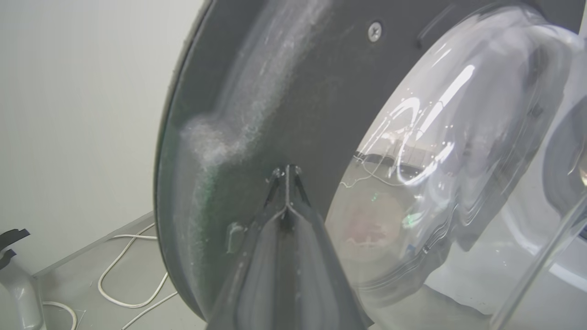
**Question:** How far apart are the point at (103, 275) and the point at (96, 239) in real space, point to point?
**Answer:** 13.2 centimeters

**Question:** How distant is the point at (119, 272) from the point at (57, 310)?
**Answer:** 16.7 centimeters

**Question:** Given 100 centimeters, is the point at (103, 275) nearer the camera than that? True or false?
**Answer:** true

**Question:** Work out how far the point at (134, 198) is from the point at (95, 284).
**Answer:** 27.4 centimeters

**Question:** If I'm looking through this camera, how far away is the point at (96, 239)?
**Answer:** 73.3 centimeters

